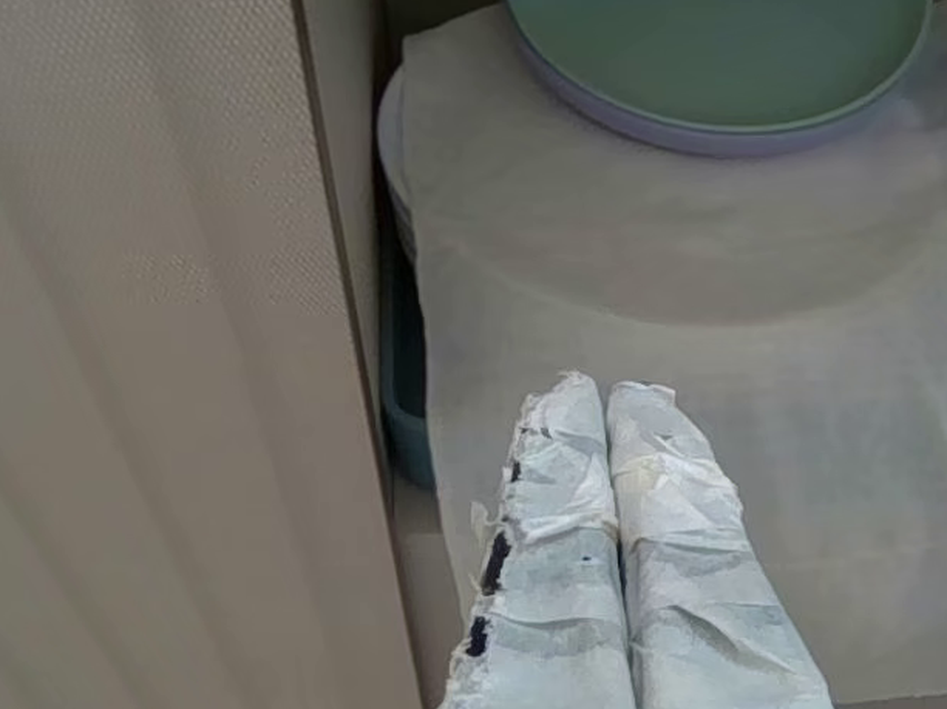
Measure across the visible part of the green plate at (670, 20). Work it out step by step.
Physical size ≈ 18.9 cm
Edges: (515, 20), (926, 20)
Apparent size = 926 - 515 = 411 px
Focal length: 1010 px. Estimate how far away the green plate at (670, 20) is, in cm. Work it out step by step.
Depth = focal length * physical size / apparent size = 1010 * 18.9 / 411 = 46.4 cm
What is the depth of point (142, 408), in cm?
29.2
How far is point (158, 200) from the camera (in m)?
0.240
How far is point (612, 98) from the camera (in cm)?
43.1
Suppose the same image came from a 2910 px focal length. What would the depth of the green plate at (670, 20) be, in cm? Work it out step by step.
Depth = focal length * physical size / apparent size = 2910 * 18.9 / 411 = 133.8 cm
